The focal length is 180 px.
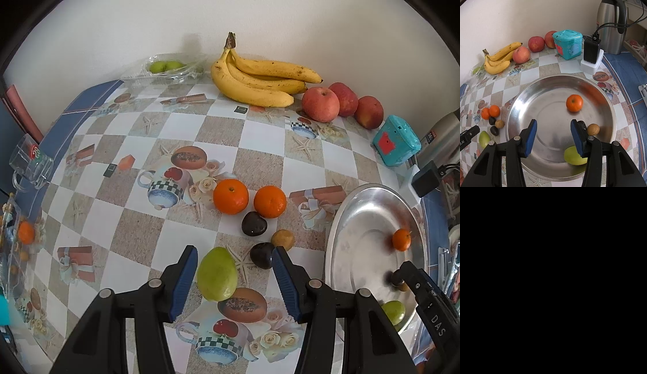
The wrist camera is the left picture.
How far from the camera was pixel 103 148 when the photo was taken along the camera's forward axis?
246 mm

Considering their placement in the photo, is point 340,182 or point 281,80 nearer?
point 340,182

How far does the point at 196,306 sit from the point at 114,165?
0.778ft

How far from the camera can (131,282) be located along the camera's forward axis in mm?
168

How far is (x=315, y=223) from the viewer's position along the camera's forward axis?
0.204 m

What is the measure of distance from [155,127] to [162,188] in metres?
0.125

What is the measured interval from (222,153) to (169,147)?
0.082 metres

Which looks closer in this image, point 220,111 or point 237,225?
point 237,225

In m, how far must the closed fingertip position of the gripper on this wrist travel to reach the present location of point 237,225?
0.072

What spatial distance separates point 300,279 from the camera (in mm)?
81

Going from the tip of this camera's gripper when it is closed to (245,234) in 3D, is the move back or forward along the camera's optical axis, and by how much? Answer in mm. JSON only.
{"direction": "forward", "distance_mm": 67}

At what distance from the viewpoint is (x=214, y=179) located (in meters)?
0.226

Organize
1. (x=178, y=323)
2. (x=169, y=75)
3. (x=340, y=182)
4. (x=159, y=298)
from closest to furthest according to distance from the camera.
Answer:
(x=159, y=298) < (x=178, y=323) < (x=340, y=182) < (x=169, y=75)

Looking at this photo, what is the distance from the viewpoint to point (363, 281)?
0.172 m

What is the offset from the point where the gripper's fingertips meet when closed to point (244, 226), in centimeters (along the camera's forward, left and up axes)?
(5.6, -1.1, 0.9)

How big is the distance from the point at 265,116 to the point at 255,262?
0.234 m

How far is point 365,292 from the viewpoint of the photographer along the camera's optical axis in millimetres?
61

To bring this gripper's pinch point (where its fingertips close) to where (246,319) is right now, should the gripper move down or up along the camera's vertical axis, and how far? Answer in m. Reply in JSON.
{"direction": "down", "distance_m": 0.089}

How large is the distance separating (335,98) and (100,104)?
54.7 cm

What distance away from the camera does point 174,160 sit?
0.776ft

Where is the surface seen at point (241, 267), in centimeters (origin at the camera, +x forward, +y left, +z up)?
(18.4, -0.9, -7.1)

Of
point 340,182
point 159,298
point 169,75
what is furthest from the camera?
point 169,75

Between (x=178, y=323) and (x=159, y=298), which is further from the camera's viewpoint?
(x=178, y=323)

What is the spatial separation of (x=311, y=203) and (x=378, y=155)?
0.724ft

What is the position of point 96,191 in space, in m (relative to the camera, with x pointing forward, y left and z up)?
(0.214, 0.212, 0.017)

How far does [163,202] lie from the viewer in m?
0.212

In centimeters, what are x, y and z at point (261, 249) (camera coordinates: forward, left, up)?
(17.0, -2.8, -4.7)
